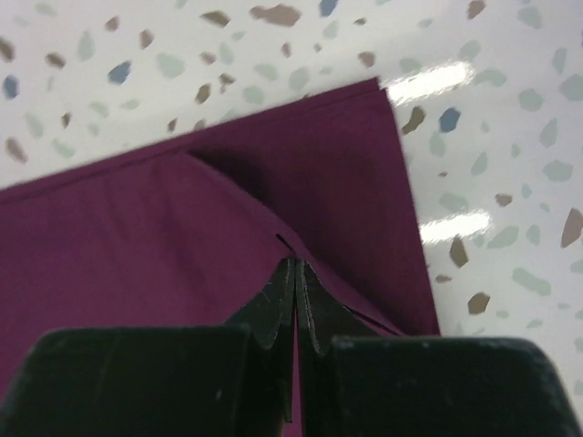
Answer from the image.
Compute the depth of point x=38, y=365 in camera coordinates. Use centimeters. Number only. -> 3
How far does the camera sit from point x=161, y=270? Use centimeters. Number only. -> 28
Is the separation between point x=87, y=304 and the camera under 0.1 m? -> no
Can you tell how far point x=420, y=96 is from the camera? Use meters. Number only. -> 0.23
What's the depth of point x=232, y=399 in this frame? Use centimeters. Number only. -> 3
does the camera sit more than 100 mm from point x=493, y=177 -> yes
